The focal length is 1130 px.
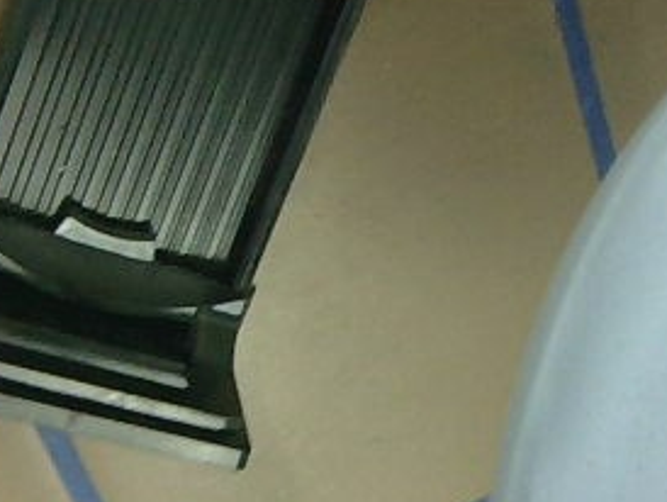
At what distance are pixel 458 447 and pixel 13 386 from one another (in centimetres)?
21.0

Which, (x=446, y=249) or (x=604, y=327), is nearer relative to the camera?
(x=604, y=327)

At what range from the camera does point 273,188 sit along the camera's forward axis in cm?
40.4

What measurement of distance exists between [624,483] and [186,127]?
246 mm

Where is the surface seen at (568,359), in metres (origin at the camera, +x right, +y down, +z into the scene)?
(0.033, 0.015, 0.159)

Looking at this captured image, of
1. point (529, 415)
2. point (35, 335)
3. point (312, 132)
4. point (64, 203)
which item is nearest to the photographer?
point (529, 415)

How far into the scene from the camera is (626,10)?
44.2 centimetres

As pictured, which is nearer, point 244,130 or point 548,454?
point 548,454

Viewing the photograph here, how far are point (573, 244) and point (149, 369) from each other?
0.244m

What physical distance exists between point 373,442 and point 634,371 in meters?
0.305

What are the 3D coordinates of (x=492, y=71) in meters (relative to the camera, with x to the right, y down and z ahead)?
(0.062, -0.070, 0.435)

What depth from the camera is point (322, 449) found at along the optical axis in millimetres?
468

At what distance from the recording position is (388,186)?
43.9 cm

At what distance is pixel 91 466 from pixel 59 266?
0.322ft

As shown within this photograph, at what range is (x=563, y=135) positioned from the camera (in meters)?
0.452

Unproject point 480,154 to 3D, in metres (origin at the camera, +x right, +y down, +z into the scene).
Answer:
(0.059, -0.038, 0.445)

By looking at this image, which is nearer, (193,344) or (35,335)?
(35,335)

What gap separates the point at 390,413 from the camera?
471mm

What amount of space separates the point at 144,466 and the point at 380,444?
9.6 centimetres

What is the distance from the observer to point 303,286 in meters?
0.442

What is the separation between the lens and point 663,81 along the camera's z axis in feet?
1.496

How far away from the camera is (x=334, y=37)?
0.393 metres

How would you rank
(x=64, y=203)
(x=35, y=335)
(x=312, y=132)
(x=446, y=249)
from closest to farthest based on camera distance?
1. (x=35, y=335)
2. (x=64, y=203)
3. (x=312, y=132)
4. (x=446, y=249)
